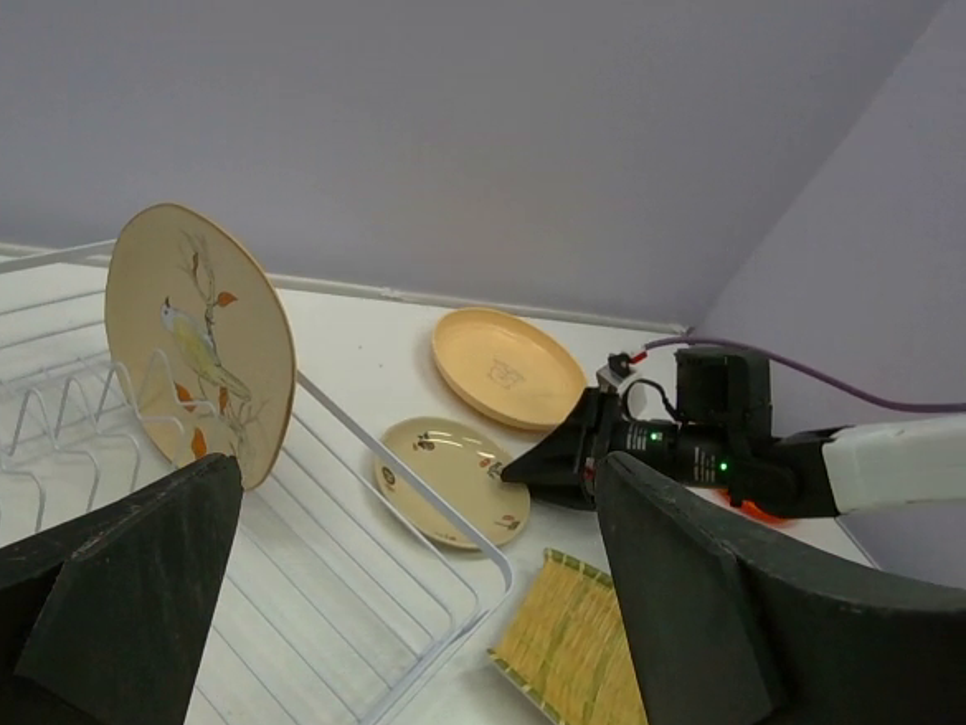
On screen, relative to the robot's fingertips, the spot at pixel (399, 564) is lower.
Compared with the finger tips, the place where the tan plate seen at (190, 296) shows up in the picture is higher.
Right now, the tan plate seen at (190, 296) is 13.7 inches from the gripper tips.
